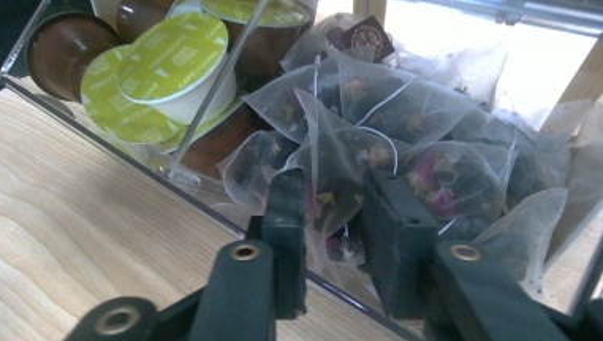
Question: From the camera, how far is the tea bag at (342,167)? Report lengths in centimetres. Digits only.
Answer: 11.3

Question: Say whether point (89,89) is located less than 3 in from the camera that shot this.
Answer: no

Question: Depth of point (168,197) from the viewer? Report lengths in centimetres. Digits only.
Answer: 22.1

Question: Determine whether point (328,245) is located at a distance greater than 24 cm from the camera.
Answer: no

